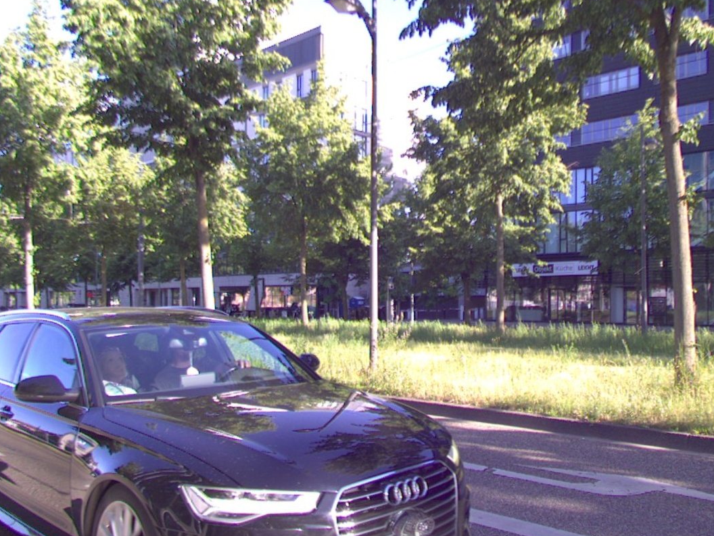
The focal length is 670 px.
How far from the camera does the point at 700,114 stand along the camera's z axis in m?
7.68

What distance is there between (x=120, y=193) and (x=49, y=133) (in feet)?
69.3

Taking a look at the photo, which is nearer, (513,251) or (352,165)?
(352,165)

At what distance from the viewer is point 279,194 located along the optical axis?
100 ft

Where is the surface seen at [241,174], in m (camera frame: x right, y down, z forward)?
(-5.05, -4.00, 30.32)

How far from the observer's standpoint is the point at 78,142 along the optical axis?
2145 cm

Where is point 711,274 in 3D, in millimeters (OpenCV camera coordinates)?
(22269, 385, 40711)

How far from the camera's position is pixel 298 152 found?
28020mm

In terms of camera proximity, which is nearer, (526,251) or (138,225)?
(526,251)

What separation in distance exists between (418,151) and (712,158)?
91.1ft

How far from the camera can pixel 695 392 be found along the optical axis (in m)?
7.35

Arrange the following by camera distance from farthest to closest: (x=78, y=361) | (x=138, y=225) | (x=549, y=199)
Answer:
1. (x=138, y=225)
2. (x=549, y=199)
3. (x=78, y=361)

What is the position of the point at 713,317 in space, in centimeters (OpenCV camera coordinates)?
(2382, 315, 4328)

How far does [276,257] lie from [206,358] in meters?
40.5

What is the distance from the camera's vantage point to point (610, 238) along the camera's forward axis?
30.2m

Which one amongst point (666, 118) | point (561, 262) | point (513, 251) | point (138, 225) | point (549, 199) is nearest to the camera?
point (666, 118)

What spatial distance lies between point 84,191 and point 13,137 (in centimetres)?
2236

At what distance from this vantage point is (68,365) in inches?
188

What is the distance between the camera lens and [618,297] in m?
45.1

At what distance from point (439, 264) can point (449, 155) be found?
15618mm

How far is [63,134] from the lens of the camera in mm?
21124

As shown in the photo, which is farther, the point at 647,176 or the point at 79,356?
the point at 647,176

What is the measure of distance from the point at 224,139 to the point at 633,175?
2245cm
